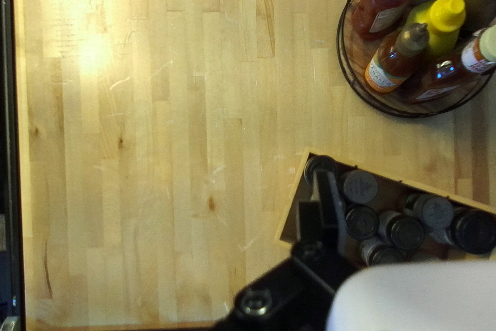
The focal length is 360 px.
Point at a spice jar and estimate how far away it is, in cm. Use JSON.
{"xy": [380, 253], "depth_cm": 46.1}
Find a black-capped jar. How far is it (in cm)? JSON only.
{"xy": [401, 231], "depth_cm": 45.6}
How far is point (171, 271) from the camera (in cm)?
57.3
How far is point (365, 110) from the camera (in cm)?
56.9
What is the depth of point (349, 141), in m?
0.570
